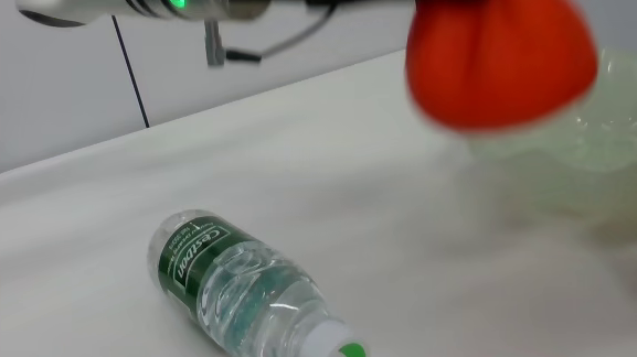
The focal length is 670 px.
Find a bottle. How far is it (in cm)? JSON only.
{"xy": [255, 303], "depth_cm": 34.9}
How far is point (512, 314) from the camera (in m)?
0.370
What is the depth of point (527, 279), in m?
0.398
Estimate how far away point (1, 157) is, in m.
0.818
